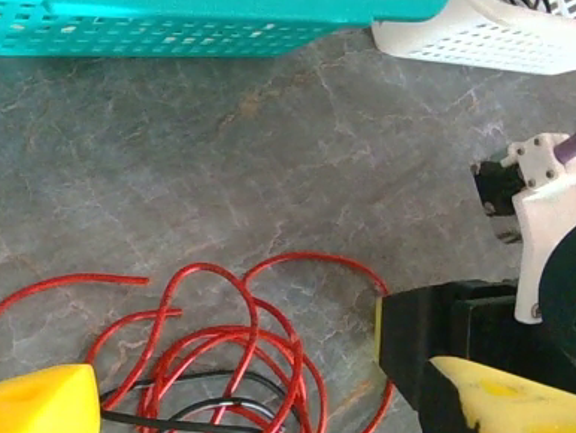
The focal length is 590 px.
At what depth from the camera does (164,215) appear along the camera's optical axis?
11.46 inches

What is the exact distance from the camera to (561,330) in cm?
16.1

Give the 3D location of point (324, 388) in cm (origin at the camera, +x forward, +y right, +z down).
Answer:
(29.7, 1.7, 8.4)

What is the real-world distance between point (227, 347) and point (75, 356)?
73 millimetres

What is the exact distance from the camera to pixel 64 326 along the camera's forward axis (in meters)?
0.25

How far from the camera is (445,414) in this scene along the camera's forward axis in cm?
8.5

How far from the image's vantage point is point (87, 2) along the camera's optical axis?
0.18 m

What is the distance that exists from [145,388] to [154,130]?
0.418 feet

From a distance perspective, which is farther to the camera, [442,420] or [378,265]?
[378,265]

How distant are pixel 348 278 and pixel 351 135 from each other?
9.2 centimetres

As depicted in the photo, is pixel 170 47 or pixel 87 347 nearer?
pixel 87 347

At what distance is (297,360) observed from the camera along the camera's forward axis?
281 mm

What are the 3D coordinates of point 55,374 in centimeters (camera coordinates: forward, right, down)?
(8.5, -3.4, 2.3)

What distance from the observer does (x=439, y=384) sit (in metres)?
0.09

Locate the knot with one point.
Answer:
[227,366]

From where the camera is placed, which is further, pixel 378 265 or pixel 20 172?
pixel 378 265

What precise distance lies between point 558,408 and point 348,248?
267 millimetres

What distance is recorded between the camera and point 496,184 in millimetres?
261
